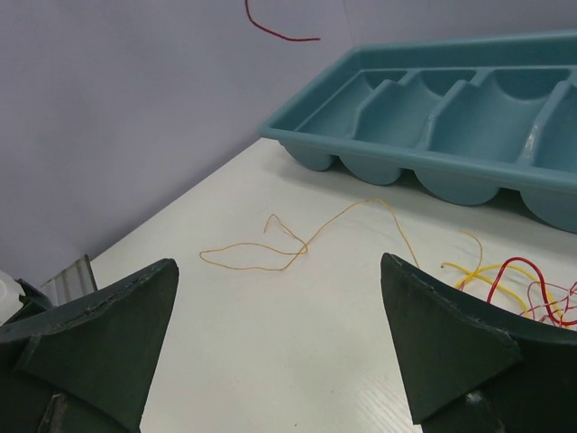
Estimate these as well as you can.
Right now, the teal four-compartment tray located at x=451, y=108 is forty-three centimetres from the gripper tips.
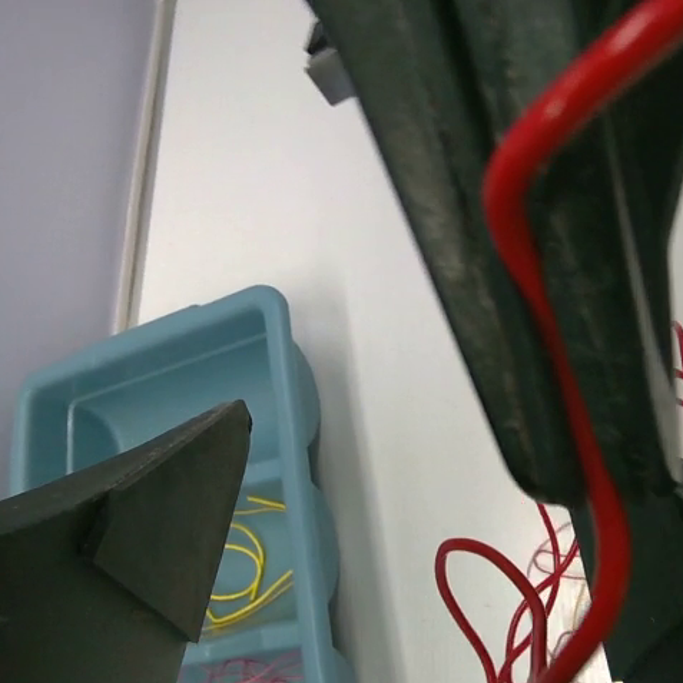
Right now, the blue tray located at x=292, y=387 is twenty-seven centimetres from the gripper tips.
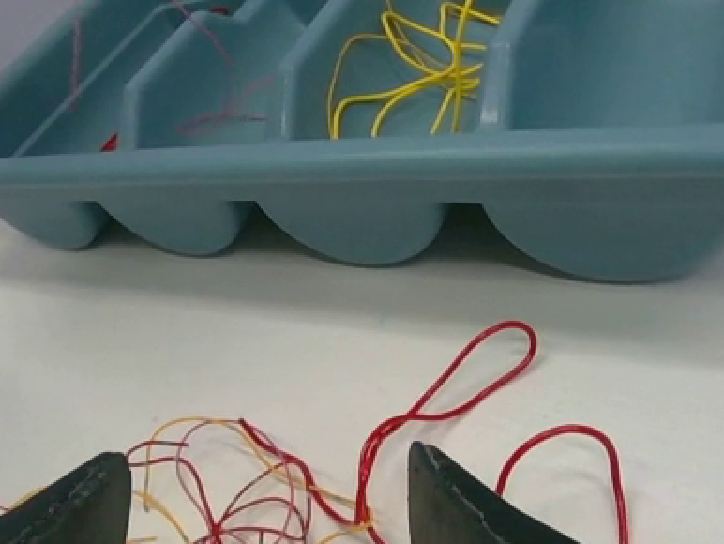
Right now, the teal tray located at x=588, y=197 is eighteen centimetres from the gripper tips.
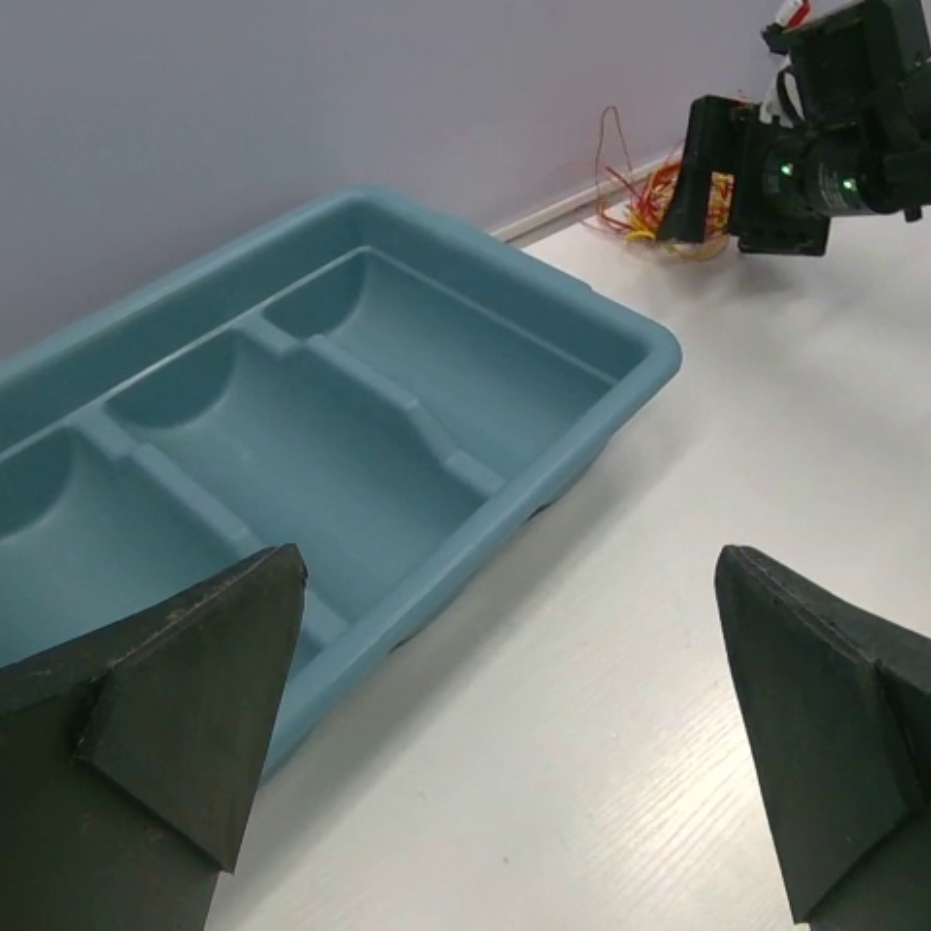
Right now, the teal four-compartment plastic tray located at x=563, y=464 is twenty-four centimetres from the gripper tips.
